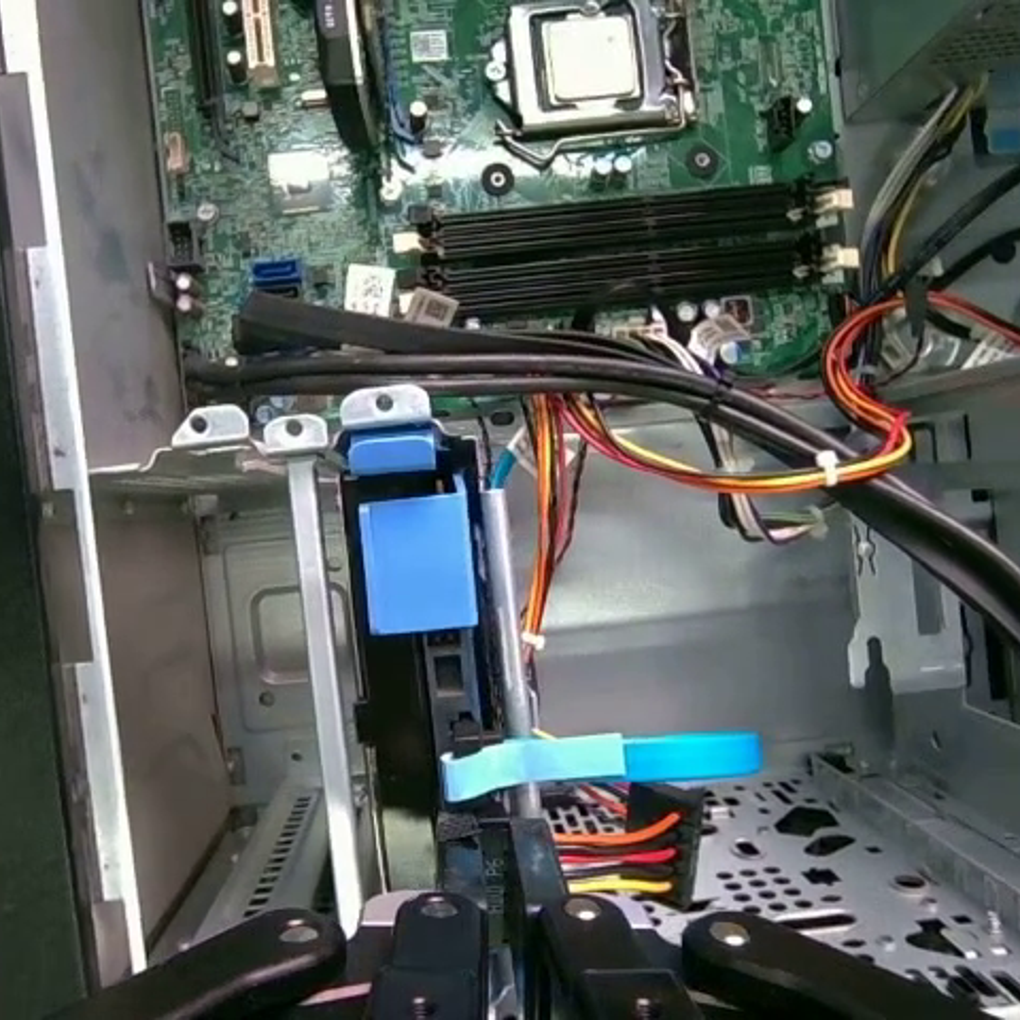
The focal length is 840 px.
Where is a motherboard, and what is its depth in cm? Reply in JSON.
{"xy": [532, 164], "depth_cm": 30.3}
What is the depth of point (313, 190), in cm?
30.2
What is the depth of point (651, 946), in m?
0.100
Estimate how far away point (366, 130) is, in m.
0.264
